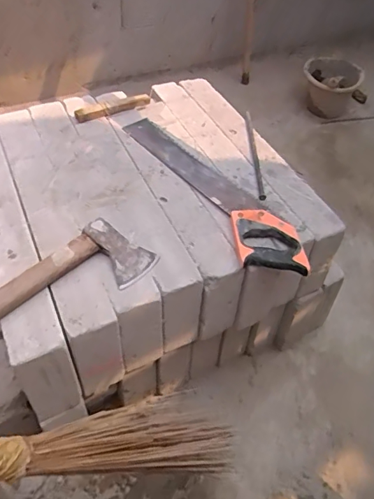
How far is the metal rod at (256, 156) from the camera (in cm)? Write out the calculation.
Opposite edges: (246, 111), (263, 201)
Actual span ~ 20.0 cm
Span in the image = sqrt((263 - 246)**2 + (201 - 111)**2) = 92 px
Focal length ~ 450 px
Distance from the camera = focal length * actual span / span in the image = 450 * 20.0 / 92 = 97.8 cm
